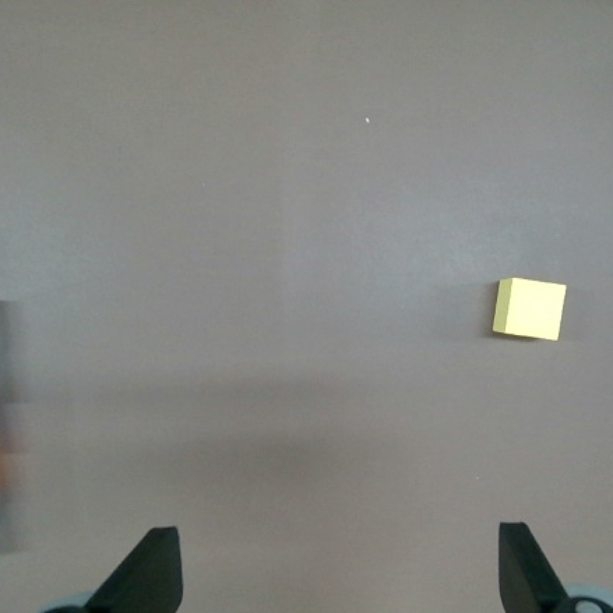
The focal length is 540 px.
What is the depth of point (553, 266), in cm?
64.7
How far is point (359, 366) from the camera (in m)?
0.653
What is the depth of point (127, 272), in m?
0.640
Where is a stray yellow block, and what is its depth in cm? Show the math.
Position in the image: (531, 307)
Opposite edges: (494, 304), (562, 313)
Size in the image = sqrt((562 - 494)^2 + (313 - 304)^2) = 69 px
True size: about 7.7 cm
Depth = focal length * true size / size in the image = 540 * 7.7 / 69 = 60.3 cm
